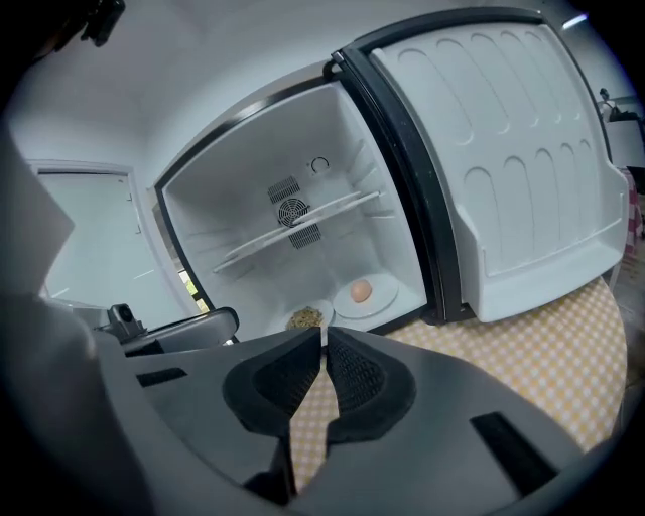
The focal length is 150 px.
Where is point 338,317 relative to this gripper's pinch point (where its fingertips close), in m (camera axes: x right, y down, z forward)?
(0.037, 0.083, 0.202)

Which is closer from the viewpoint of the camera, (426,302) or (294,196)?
(426,302)

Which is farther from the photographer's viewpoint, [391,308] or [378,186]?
[391,308]

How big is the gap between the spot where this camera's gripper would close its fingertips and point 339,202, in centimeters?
19.3

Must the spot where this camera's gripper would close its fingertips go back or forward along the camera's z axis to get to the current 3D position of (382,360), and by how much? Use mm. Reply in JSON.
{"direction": "back", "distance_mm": 49}

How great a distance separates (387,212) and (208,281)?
0.359m

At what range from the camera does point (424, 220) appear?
6.81 inches

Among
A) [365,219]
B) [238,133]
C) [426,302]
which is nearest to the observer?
[238,133]

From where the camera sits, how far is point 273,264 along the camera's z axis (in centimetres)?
44.8

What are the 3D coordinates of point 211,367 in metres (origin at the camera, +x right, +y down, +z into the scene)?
(-0.042, 0.042, 0.041)

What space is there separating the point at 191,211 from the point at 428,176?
0.422 meters

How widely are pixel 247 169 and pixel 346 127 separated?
9.28 inches

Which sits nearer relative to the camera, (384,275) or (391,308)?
(391,308)

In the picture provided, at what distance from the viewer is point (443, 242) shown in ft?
0.544

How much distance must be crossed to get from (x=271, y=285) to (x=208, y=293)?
21.8 centimetres

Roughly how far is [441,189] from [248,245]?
0.971 ft

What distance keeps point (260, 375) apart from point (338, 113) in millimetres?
337

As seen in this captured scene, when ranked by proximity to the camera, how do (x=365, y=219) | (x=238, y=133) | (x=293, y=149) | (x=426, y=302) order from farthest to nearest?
(x=365, y=219)
(x=293, y=149)
(x=426, y=302)
(x=238, y=133)

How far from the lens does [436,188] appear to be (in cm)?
14.7

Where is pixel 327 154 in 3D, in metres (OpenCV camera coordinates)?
(0.008, -0.267, 0.365)

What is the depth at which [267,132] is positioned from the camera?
0.731 ft

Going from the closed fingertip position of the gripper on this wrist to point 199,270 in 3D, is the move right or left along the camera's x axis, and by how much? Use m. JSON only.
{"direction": "left", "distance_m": 0.233}

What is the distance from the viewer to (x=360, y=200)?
9.66 inches

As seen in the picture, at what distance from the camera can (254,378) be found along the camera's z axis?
44 mm

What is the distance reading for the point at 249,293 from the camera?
1.162ft

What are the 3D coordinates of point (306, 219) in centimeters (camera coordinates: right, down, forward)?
(-2.9, -6.0, 25.5)

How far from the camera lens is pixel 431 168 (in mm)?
141
